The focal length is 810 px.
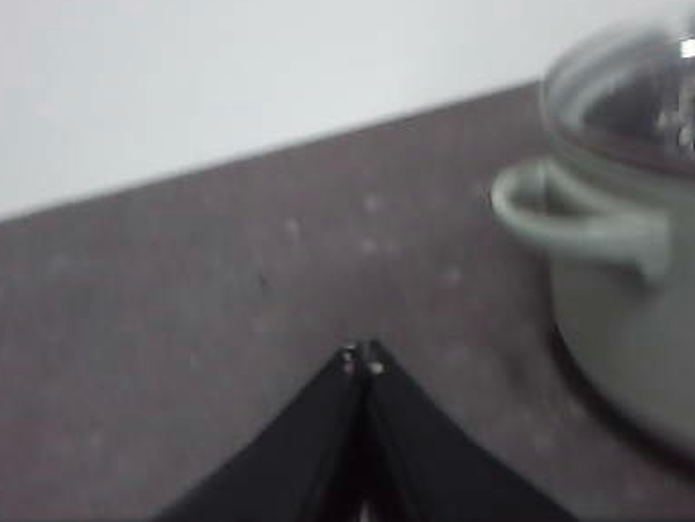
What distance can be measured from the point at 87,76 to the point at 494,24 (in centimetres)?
39.9

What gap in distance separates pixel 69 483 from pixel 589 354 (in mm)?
253

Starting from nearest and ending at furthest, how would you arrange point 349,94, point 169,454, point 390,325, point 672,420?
1. point 672,420
2. point 169,454
3. point 390,325
4. point 349,94

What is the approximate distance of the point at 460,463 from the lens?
9.2 centimetres

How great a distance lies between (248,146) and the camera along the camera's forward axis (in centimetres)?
80.9

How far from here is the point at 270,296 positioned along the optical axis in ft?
1.741

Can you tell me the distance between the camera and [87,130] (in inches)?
30.29

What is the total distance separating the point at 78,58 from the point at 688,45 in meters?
0.559

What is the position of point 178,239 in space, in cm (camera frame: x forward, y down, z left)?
(64.2, -1.7, 13.2)

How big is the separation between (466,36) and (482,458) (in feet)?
2.498

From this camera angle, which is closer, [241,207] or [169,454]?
[169,454]

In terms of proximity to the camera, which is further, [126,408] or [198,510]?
[126,408]

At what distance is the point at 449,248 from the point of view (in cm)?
53.7

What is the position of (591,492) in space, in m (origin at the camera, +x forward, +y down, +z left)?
(0.330, 0.092, -0.097)

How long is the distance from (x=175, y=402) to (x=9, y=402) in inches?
4.27

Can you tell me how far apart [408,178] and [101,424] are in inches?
12.57

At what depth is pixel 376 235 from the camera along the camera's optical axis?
1.893 ft

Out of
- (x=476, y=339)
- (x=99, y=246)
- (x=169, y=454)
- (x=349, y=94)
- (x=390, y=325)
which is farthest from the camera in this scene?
(x=349, y=94)

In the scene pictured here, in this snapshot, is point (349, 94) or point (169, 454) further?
point (349, 94)

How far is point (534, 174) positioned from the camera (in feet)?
1.050

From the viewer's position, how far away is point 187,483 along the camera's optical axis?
1.271 feet

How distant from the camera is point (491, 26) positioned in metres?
0.806

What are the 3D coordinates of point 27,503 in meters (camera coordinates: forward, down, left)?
(0.400, 0.114, 0.151)
